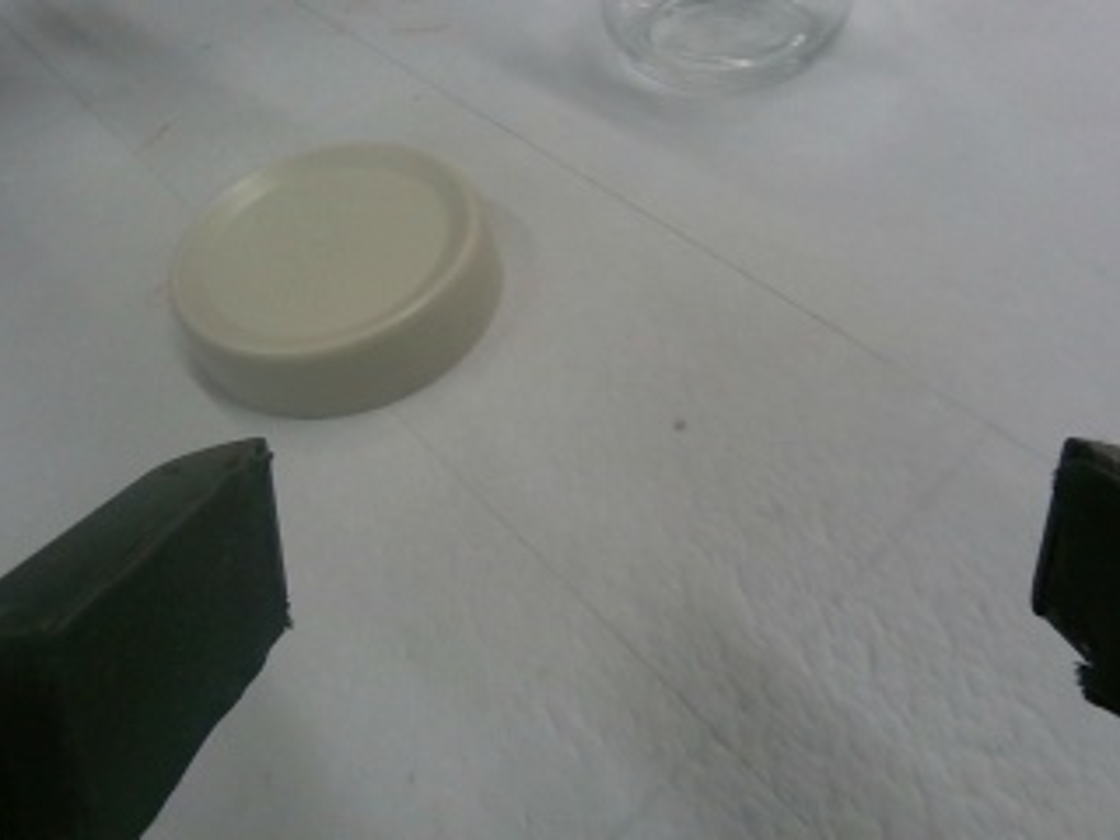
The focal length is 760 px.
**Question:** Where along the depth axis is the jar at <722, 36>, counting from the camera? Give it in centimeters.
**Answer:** About 27.0 cm.

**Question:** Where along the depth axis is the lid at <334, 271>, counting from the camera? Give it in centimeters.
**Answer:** About 18.8 cm.

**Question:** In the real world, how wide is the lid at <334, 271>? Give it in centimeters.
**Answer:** About 7.6 cm.

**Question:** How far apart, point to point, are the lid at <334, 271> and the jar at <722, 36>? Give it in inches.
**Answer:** About 6.7 in.

